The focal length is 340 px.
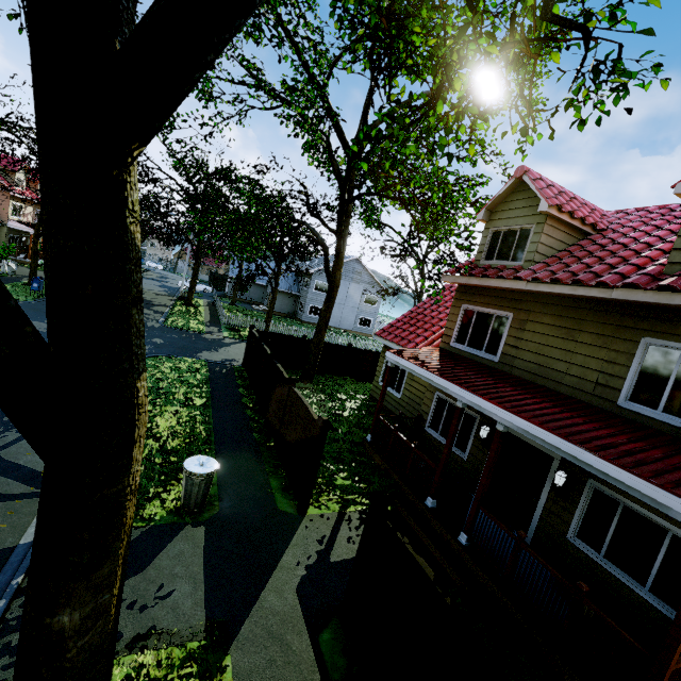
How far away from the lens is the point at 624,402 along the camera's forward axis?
262 inches

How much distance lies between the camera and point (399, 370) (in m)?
15.2

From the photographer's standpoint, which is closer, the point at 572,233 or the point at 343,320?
the point at 572,233

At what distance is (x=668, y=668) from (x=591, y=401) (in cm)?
424

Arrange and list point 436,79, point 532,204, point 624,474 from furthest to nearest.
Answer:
1. point 532,204
2. point 436,79
3. point 624,474

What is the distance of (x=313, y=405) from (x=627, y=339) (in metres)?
10.2

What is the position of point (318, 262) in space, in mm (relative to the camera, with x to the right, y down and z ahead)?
(-2965, -10630, 46281)

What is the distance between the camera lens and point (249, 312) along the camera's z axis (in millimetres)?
38375

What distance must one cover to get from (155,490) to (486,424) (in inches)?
328

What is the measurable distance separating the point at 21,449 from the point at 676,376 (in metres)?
13.3

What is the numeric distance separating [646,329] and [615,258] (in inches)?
78.3

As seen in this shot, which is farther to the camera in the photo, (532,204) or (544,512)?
(532,204)

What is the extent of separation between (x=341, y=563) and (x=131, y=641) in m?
3.42

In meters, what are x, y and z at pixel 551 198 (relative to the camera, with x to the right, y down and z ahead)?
(5.36, -3.61, 8.65)

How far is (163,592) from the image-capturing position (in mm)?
5156

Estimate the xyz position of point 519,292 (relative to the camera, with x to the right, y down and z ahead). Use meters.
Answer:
(4.85, -1.31, 9.22)

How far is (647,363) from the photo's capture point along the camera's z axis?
21.2 ft

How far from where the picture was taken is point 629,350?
672cm

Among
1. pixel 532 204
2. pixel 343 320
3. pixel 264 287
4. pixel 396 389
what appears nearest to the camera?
pixel 532 204

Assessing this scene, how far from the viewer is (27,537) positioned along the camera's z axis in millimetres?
5598

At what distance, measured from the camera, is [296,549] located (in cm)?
658

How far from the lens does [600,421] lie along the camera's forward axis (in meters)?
6.34

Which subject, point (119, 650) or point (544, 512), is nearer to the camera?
point (119, 650)
